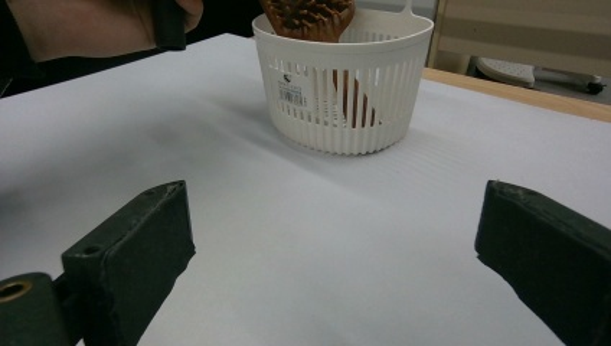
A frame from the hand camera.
### The basket seen at (x=346, y=108) or the surface at (x=159, y=320), farther from camera?
Options: the surface at (x=159, y=320) | the basket seen at (x=346, y=108)
the basket seen at (x=346, y=108)

### what depth is the surface at (x=201, y=180) at
Options: 27.0 centimeters | 50.6 centimeters
27.0 centimeters

### Would you say the surface at (x=378, y=317) is behind the surface at (x=310, y=198), depth-wise, from the camera's view?
Options: No | Yes
No

